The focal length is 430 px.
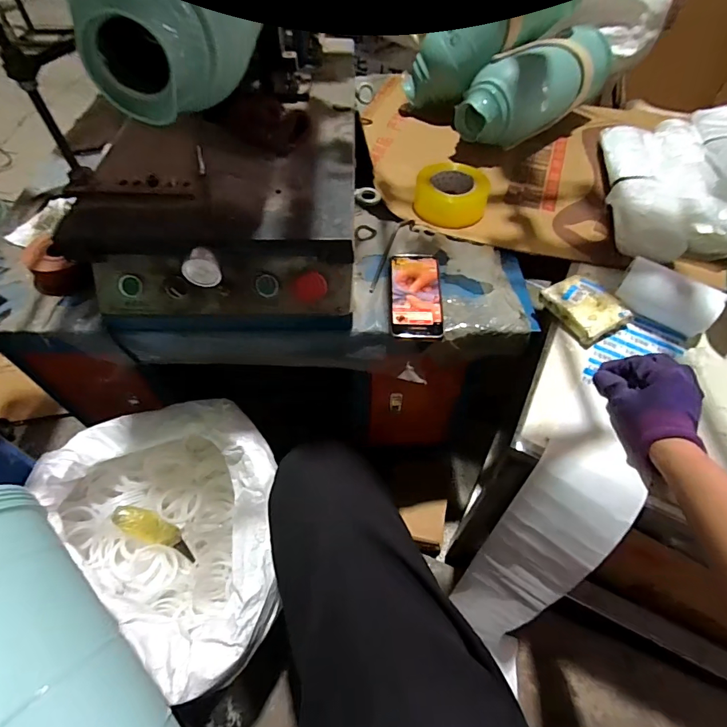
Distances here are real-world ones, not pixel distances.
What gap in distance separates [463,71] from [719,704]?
1228 millimetres

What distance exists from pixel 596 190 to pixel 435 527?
75.5 cm

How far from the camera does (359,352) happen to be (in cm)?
66.3

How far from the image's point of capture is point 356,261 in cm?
70.4

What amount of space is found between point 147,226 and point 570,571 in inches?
25.88

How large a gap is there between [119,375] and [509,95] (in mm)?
828

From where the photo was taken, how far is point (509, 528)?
55.1cm

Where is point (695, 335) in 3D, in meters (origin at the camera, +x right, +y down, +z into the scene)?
(0.452, -0.039, 0.585)

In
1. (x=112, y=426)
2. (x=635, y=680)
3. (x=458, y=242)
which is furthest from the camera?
(x=635, y=680)

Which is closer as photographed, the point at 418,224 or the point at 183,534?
the point at 183,534

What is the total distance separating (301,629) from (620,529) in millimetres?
355

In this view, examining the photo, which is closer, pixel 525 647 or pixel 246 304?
pixel 246 304

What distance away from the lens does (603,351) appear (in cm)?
58.5

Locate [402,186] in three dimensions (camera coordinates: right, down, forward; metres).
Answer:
(0.073, -0.335, 0.815)

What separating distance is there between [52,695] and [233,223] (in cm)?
46.8

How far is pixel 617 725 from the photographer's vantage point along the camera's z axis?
2.390 ft

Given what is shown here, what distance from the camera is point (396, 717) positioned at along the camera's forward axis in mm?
374

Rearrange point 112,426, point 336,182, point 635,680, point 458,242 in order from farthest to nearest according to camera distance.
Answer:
point 635,680
point 458,242
point 112,426
point 336,182

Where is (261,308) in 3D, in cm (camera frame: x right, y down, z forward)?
(-13.9, -7.6, 58.8)

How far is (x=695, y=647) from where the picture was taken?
74.4cm

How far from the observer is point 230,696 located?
0.74m

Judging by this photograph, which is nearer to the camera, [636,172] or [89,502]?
[89,502]

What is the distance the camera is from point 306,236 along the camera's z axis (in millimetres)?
500
